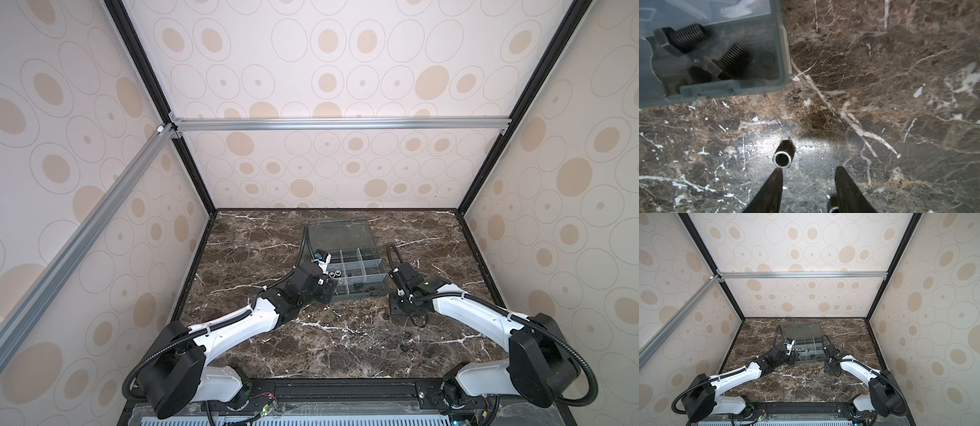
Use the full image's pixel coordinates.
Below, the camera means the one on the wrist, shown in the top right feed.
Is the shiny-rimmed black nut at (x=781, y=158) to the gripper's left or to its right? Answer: Left.
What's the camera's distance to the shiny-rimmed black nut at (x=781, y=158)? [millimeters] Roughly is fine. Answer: 133 millimeters.
